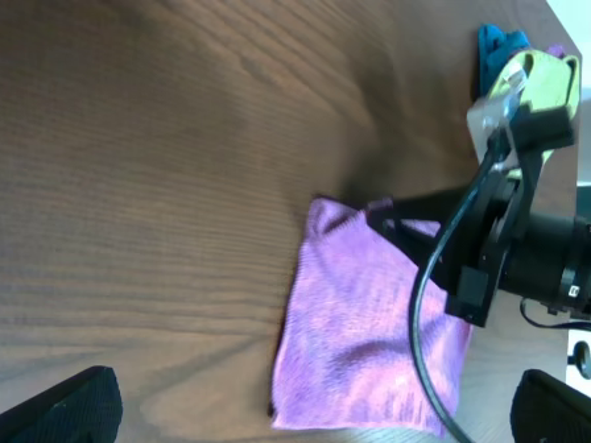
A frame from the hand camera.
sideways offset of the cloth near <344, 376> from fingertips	right by 3 cm
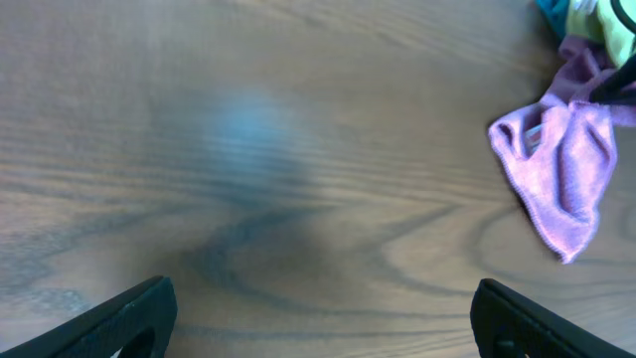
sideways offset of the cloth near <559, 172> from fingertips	right by 26 cm
